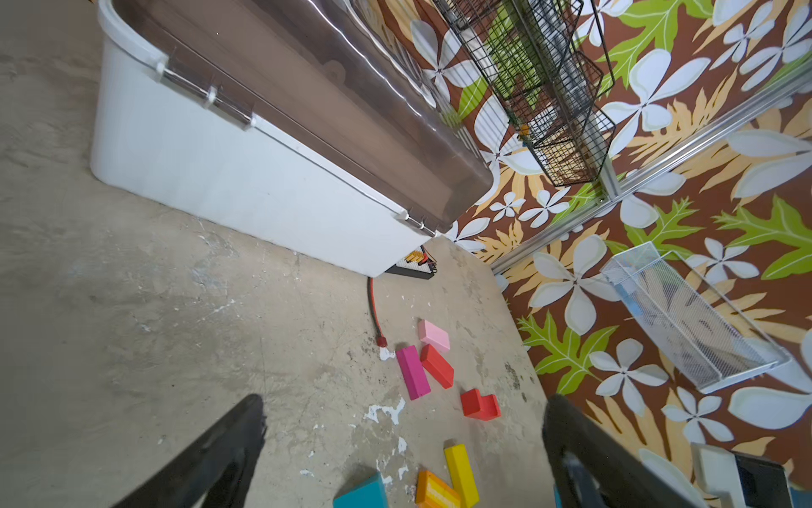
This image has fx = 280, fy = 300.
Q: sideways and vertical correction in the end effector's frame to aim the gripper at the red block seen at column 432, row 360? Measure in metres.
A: 0.046 m right / 0.233 m down.
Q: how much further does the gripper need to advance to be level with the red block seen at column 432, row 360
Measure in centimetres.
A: 24.3 cm.
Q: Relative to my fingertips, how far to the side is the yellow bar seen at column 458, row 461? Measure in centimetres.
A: 7.0 cm right.
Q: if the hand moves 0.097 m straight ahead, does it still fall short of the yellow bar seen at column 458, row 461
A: Yes.
